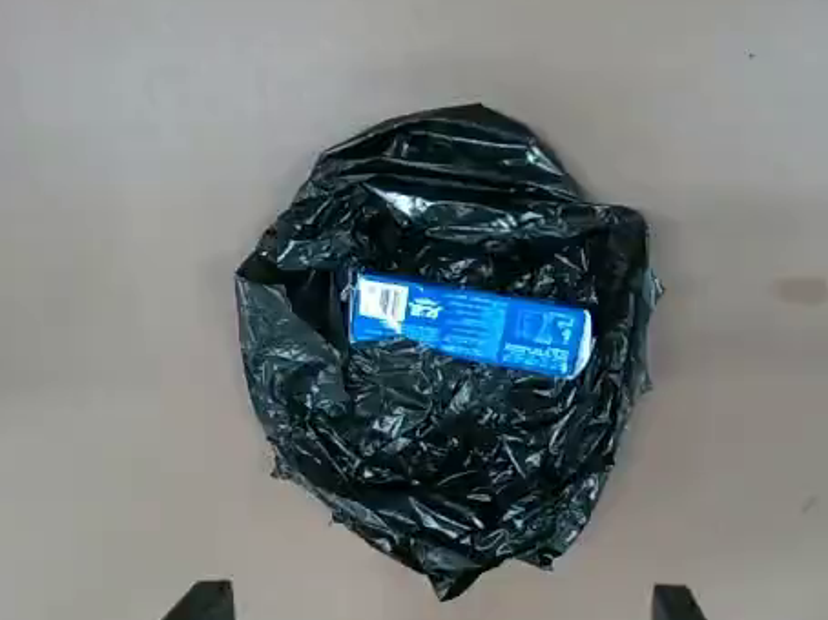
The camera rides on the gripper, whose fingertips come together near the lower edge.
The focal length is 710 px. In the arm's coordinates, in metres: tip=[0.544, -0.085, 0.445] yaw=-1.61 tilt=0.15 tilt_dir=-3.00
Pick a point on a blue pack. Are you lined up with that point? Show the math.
Blue pack: at (469, 321)
Spot straight below the gripper: (467, 293)
Error right in the picture ≈ 0.001 m
Error up in the picture ≈ -0.021 m
Picture right, in the arm's axes = (cos(yaw), sin(yaw)) = (cos(-1.61), sin(-1.61)) = (-0.039, -0.999)
Picture up, in the arm's axes = (-sin(yaw), cos(yaw)) = (0.999, -0.039)
Move = error right × picture right + error up × picture up = 0.001 × (-0.039, -0.999) + (-0.021) × (0.999, -0.039) = (-0.021, 0.000) m
Goal = tip + move = (0.544, -0.085) + (-0.021, 0.000) = (0.523, -0.085) m
Length of the move = √((-0.021)² + 0.000²) = 0.021 m
Lined up (within 0.02 m)? 0.021 ≥ 0.02, so no
